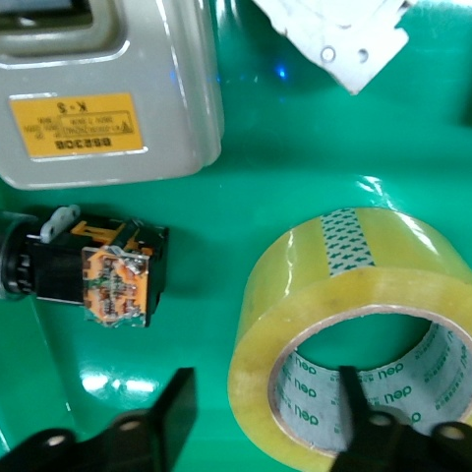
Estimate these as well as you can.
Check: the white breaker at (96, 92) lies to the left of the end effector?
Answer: Yes.
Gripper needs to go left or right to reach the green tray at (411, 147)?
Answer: Right.
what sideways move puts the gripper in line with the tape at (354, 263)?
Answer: Right by 31 millimeters.
